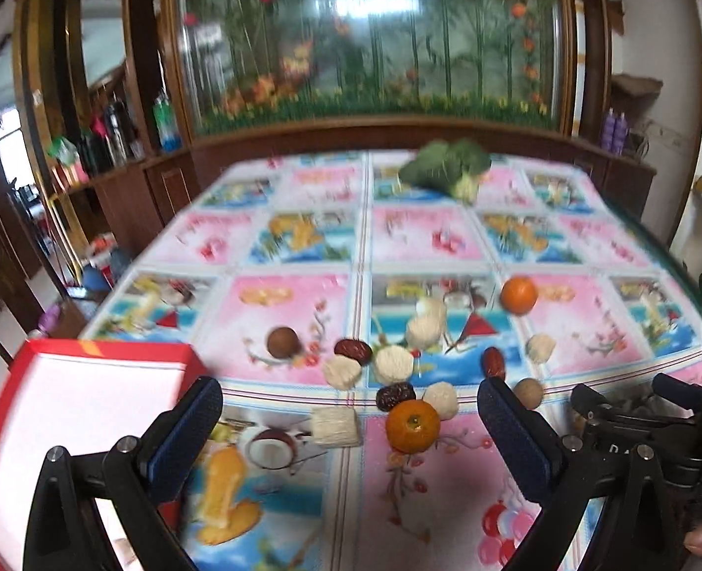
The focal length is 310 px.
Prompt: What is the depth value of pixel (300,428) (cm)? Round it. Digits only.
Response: 18

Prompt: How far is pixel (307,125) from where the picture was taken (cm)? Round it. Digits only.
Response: 112

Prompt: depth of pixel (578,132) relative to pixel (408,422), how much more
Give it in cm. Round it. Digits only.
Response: 97

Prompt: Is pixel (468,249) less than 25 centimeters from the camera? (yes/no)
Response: No.

